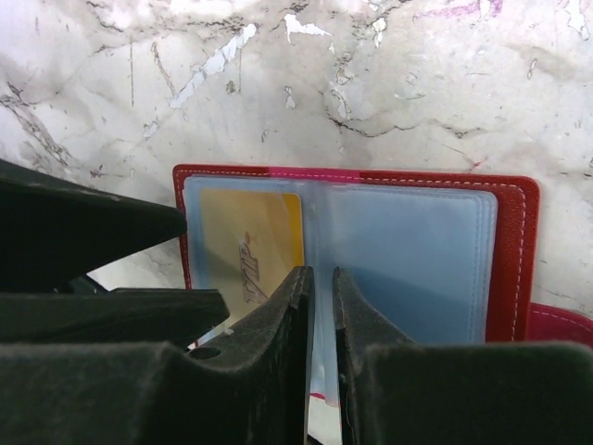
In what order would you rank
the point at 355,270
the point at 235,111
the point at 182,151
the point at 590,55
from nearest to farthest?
1. the point at 590,55
2. the point at 355,270
3. the point at 235,111
4. the point at 182,151

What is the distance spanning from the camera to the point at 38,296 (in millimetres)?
120

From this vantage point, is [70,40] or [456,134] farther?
[70,40]

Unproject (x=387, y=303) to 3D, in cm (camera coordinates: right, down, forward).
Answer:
(3.4, 3.0, 14.6)

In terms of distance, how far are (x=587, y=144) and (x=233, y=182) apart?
0.432 ft

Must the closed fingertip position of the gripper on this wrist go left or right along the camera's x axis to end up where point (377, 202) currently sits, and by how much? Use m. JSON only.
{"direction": "right", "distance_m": 0.019}

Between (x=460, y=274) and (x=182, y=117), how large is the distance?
141 millimetres

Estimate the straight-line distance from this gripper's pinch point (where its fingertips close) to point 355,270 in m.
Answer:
0.013

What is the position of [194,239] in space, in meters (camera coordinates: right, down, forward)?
(-0.049, 0.008, 0.200)

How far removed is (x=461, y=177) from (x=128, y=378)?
118 millimetres

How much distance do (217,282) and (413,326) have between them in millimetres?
97

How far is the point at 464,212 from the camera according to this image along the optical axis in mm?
126

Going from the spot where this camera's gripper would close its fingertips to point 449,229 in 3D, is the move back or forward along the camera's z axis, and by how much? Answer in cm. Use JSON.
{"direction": "back", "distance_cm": 1.9}

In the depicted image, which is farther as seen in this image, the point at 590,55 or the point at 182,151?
the point at 182,151

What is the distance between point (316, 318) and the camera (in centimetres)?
16.8

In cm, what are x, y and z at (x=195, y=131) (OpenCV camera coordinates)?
(-4.6, -4.2, 19.0)

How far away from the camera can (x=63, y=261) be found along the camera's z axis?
0.176 metres

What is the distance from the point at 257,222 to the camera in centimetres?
17.5

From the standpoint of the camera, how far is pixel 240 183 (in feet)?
0.581

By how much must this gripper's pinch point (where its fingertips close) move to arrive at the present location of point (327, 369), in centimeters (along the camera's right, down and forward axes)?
(0.4, 4.3, 2.2)

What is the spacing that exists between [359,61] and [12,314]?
12.6 centimetres

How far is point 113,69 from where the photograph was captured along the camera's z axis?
212 millimetres

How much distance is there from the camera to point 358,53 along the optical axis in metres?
0.137

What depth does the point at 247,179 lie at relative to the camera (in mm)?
175

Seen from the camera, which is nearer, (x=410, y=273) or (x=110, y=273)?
(x=410, y=273)

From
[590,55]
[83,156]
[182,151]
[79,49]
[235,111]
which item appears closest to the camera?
[590,55]

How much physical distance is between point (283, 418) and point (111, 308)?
2.87 inches
